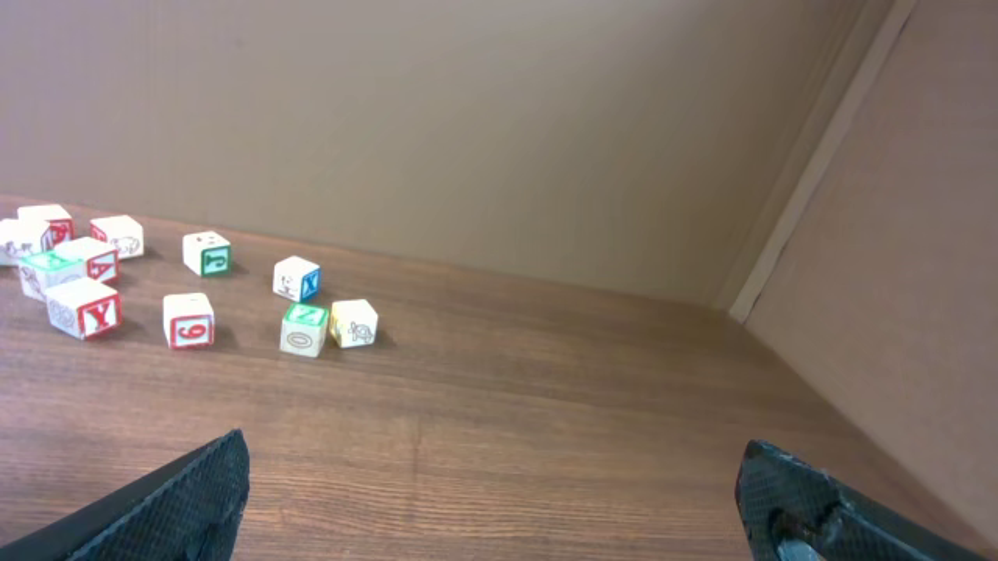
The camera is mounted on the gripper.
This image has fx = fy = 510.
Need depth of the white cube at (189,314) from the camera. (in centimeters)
37 cm

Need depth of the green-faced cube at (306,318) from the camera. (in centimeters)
40 cm

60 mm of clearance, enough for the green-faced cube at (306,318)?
yes

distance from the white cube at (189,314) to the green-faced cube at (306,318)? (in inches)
3 in

